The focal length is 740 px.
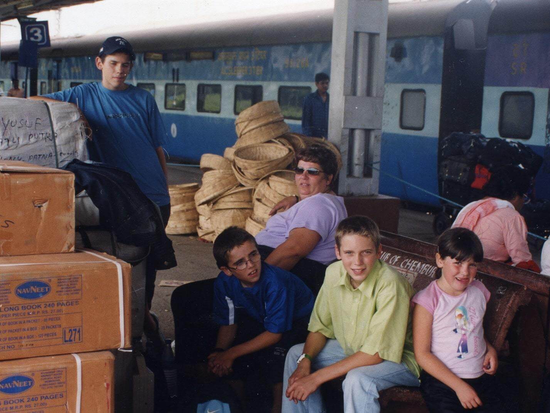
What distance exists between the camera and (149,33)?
16.5 m

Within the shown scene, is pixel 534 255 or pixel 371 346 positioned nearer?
pixel 371 346

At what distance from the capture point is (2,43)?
1047 inches

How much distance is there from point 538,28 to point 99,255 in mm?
7158

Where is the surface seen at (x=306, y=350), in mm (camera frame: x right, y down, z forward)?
(140, 631, 3277)

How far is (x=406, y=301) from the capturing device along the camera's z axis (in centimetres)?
308

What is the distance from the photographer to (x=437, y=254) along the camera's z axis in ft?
10.2

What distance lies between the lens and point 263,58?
12.9 m

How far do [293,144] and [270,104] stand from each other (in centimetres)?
48

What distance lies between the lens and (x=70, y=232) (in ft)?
8.73

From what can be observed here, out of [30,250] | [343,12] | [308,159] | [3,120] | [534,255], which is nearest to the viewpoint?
[30,250]

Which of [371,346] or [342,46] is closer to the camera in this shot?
[371,346]

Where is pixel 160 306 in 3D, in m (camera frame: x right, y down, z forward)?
(-0.86, 0.75, 5.53)

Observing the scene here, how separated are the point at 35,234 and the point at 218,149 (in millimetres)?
12084

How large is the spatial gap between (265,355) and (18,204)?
4.81 feet

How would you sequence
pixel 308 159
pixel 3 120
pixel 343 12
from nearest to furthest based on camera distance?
pixel 3 120, pixel 308 159, pixel 343 12

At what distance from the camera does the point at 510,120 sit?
8.99 m

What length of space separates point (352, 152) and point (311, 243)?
8.93ft

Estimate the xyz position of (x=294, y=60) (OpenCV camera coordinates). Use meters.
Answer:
(0.31, -2.36, 12.07)

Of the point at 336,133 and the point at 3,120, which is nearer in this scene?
the point at 3,120

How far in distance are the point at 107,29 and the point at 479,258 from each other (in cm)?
2194

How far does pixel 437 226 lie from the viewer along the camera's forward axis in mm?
8937

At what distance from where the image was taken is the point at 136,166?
4159mm
